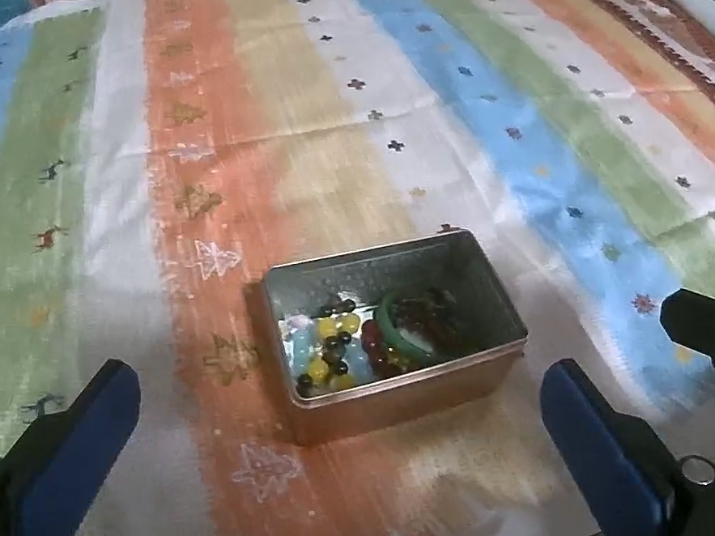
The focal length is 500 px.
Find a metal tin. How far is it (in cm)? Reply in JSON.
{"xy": [453, 261], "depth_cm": 33.5}
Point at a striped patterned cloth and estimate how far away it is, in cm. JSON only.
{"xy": [85, 185], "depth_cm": 41.0}
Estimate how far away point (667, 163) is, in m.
0.496
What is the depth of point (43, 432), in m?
0.077
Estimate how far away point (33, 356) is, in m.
0.295
